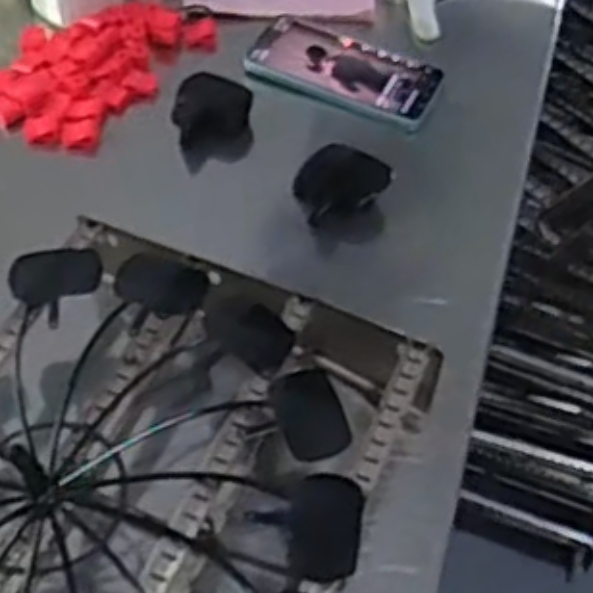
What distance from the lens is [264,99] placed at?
34.40 inches

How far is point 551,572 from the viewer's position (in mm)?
1512

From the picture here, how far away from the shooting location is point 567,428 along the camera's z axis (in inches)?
53.58

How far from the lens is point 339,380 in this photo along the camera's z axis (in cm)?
71.5

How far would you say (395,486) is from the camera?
0.724 m

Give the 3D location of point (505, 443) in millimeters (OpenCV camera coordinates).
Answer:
(266, 183, 1407)

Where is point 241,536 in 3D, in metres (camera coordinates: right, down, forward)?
(-0.032, 0.138, 0.658)

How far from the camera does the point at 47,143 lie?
847mm

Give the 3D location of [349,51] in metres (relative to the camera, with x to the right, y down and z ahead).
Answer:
(0.045, -0.209, 0.895)

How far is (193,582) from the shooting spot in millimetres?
624

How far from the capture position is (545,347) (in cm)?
128.2

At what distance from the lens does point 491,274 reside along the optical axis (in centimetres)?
79.0
